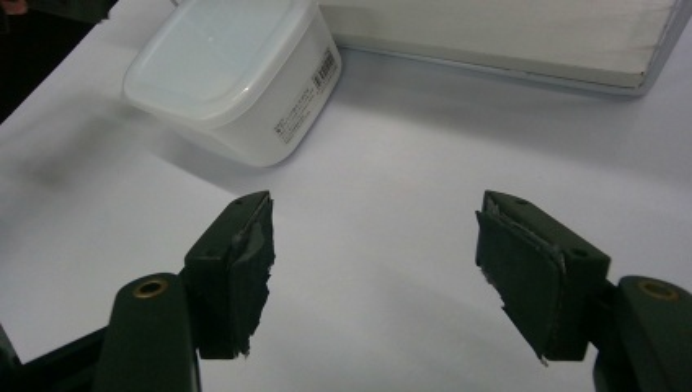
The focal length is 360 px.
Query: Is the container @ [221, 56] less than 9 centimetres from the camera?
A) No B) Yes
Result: A
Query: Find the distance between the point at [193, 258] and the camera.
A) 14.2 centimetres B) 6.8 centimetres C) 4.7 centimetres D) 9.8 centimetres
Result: B
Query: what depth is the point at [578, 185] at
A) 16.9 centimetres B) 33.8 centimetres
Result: A
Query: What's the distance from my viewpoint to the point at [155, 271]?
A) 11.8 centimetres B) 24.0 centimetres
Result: B
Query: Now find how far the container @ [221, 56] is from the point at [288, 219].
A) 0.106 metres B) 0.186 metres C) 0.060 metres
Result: A
